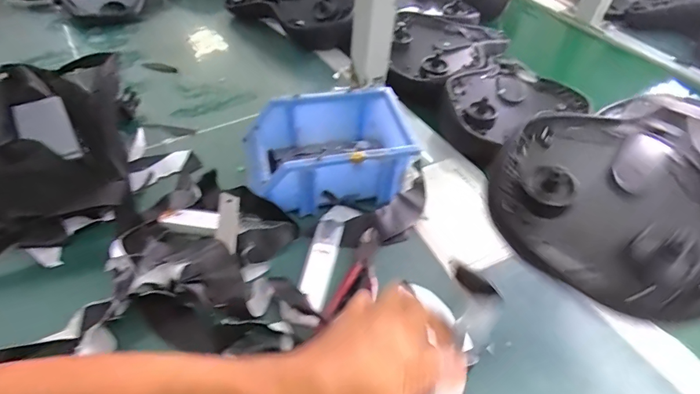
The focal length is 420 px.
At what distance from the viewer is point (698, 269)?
0.290 meters

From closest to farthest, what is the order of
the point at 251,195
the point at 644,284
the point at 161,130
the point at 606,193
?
the point at 644,284 < the point at 606,193 < the point at 251,195 < the point at 161,130

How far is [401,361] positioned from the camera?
0.879 feet

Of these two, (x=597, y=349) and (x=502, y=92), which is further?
(x=502, y=92)

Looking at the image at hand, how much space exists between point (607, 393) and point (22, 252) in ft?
1.785

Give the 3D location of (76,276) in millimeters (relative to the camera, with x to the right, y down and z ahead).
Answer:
(-266, 77, 410)

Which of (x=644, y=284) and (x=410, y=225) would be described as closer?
(x=644, y=284)

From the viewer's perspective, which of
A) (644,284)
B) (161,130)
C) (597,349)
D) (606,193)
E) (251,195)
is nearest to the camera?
(644,284)

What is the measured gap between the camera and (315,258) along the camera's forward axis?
410 millimetres

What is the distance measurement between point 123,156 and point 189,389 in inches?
13.71

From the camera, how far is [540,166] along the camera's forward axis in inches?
13.81

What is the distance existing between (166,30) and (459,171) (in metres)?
0.696

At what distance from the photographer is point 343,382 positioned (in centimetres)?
25.4

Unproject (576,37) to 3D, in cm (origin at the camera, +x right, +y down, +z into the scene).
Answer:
(53.2, -37.4, 98.8)

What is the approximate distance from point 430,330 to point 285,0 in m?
0.646

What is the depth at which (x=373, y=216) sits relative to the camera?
0.451 meters

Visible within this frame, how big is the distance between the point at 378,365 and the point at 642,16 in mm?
971

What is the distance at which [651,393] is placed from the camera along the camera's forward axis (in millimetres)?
355

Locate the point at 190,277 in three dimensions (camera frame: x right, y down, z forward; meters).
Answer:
(-0.147, 0.074, 0.387)

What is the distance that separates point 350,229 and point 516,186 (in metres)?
0.175

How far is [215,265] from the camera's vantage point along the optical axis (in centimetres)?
38.8

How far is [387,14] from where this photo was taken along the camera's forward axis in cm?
56.3

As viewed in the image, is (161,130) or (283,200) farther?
(161,130)
